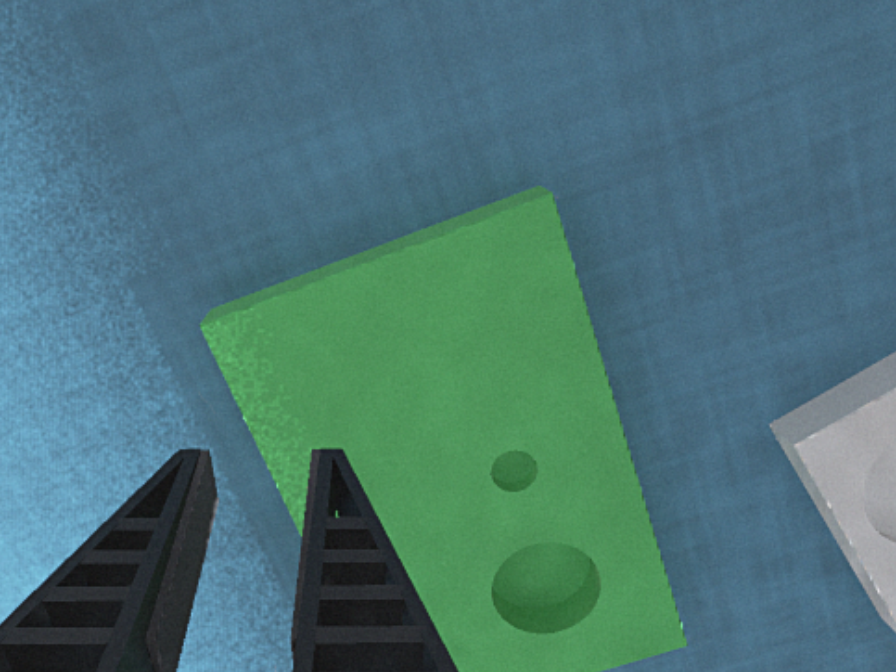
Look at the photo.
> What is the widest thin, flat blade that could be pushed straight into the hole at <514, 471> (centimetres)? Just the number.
1.3
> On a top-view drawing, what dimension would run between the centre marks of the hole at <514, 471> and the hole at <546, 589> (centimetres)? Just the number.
4.0
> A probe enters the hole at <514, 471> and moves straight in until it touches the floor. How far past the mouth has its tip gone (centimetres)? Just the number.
0.5
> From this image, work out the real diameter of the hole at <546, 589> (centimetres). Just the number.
3.2
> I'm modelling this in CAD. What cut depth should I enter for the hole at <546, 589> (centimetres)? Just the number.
1.1
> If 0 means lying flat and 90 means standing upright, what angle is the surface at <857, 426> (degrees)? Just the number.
1
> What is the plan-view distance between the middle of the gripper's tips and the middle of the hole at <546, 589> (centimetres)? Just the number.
10.2
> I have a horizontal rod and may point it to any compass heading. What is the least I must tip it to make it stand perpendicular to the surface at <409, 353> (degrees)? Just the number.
90
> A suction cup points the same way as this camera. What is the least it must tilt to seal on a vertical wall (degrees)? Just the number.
71
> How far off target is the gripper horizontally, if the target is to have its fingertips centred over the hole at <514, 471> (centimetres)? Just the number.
6.8
